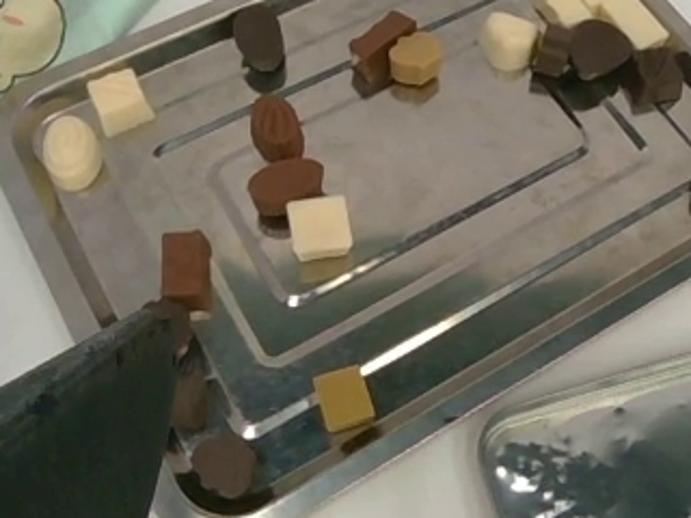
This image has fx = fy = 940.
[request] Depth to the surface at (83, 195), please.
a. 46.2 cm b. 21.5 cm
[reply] a.
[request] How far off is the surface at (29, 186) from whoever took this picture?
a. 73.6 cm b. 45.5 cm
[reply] b.
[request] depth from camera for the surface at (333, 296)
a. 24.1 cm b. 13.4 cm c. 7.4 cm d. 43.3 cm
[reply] d.
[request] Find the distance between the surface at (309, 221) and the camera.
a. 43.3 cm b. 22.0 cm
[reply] a.
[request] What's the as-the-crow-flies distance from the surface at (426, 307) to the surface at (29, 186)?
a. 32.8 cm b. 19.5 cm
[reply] b.
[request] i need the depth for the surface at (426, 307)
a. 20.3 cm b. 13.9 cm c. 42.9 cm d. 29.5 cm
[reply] c.
